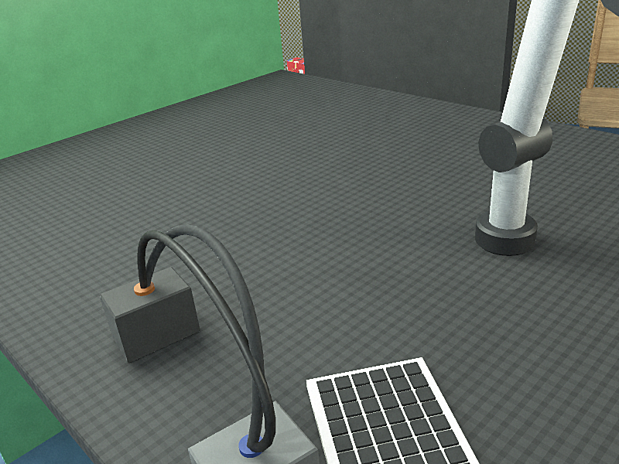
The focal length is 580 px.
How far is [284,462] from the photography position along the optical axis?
0.502 metres

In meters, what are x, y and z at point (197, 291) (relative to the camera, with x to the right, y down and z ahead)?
(-0.154, 0.082, 0.803)

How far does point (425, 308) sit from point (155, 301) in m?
0.331

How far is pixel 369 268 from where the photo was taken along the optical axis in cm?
81.9

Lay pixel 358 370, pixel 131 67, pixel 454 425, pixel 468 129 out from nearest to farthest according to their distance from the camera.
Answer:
pixel 454 425
pixel 358 370
pixel 468 129
pixel 131 67

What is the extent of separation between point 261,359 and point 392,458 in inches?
6.55

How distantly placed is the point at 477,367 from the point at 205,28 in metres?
1.260

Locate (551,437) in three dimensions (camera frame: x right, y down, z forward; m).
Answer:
(0.228, 0.194, 0.550)

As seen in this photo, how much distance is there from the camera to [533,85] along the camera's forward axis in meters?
0.700

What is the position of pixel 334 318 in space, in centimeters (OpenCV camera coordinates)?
(3.1, 10.8, 72.9)

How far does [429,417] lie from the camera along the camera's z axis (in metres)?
0.564

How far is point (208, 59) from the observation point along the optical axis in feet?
5.295

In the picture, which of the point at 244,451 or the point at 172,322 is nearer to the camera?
the point at 244,451

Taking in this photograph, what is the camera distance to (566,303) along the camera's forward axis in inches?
28.34

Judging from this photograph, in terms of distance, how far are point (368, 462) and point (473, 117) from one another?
0.967 meters

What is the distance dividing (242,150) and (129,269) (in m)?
0.461

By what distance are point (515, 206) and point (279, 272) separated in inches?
13.33

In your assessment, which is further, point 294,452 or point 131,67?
point 131,67

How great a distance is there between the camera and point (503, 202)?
2.619 feet

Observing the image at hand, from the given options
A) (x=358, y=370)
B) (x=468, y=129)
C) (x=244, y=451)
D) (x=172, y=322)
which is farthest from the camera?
(x=468, y=129)

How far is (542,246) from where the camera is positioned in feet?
2.739

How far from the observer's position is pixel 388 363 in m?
0.652

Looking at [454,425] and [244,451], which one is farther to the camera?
[454,425]
